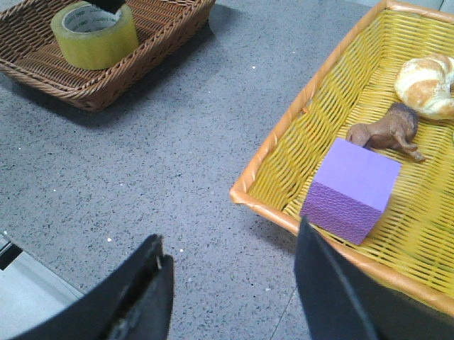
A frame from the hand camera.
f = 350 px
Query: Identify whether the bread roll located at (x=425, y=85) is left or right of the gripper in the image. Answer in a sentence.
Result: With respect to the fingers, the bread roll located at (x=425, y=85) is located on the right.
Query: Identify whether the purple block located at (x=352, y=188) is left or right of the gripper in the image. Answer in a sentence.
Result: With respect to the fingers, the purple block located at (x=352, y=188) is located on the right.
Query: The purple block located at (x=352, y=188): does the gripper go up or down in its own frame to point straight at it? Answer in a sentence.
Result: For pointing at the purple block located at (x=352, y=188), the required vertical shift in gripper coordinates is down.
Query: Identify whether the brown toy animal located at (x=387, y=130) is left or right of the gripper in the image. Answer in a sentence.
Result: With respect to the fingers, the brown toy animal located at (x=387, y=130) is located on the right.
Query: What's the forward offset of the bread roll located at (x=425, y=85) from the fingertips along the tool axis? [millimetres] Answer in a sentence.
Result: The fingertips would draw even with the bread roll located at (x=425, y=85) after a forward move of 312 millimetres.
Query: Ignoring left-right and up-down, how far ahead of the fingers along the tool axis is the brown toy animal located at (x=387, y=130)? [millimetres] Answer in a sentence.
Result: Depth-wise, along the approach, the brown toy animal located at (x=387, y=130) lies in front of the fingers by 275 millimetres.
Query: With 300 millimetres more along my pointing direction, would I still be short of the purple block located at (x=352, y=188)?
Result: nope
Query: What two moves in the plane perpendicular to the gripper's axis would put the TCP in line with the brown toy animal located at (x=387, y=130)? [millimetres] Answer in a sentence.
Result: To line the gripper up with the brown toy animal located at (x=387, y=130) in its own frame, it should move 173 millimetres right and 32 millimetres down.
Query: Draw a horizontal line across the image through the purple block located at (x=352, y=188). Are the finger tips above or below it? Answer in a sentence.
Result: The finger tips appear below the purple block located at (x=352, y=188) in the image.
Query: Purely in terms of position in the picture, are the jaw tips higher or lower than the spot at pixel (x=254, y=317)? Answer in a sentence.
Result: The jaw tips are higher in the picture.
